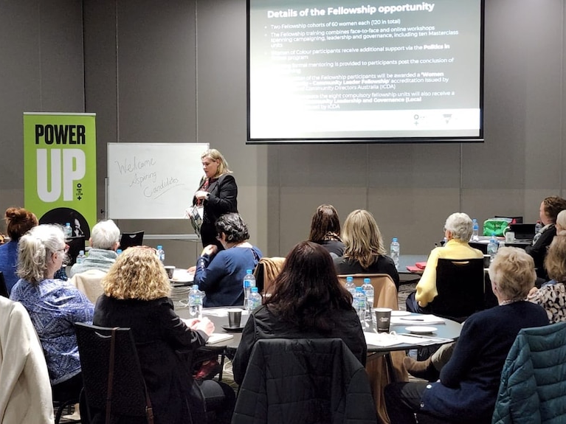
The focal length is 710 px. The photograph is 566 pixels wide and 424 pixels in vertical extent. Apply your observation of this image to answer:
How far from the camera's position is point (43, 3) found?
8.89 metres

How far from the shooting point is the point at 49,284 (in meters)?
3.34

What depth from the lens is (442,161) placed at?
28.7 ft

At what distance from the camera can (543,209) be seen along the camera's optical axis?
20.4ft

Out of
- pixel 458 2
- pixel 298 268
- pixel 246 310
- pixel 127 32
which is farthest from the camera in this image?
pixel 127 32

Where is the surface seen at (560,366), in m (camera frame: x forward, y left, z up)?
(2.66, -1.04, -0.58)

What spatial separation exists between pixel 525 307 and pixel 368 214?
5.44 feet

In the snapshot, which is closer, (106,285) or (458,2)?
(106,285)

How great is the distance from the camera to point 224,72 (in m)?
9.23

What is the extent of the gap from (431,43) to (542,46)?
1.42m

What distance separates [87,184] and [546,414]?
21.8 ft

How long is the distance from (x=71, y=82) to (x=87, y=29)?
768mm

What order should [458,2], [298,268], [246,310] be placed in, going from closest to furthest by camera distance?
[298,268]
[246,310]
[458,2]

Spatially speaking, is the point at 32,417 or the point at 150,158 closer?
the point at 32,417

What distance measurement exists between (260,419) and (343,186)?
6.73 m

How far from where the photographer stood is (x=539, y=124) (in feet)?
27.9

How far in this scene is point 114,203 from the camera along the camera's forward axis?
863cm

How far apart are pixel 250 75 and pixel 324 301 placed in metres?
6.29

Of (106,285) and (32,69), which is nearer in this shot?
(106,285)

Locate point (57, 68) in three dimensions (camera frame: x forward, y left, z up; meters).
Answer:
(9.16, 2.89, 1.84)

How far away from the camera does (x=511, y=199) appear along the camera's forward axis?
8598 millimetres

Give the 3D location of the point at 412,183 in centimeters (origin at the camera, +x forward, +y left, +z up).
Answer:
(884, -162, 36)

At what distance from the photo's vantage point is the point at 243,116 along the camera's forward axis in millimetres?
9203
